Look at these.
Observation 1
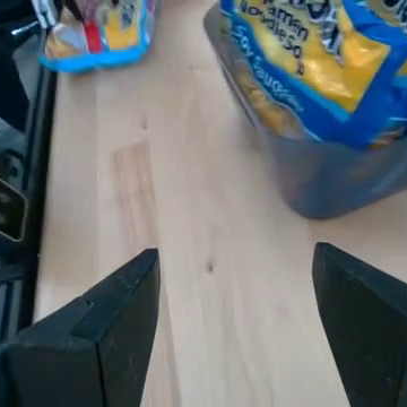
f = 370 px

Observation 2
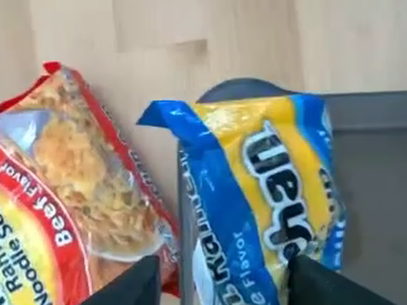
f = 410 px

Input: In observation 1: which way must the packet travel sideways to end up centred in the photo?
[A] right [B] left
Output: B
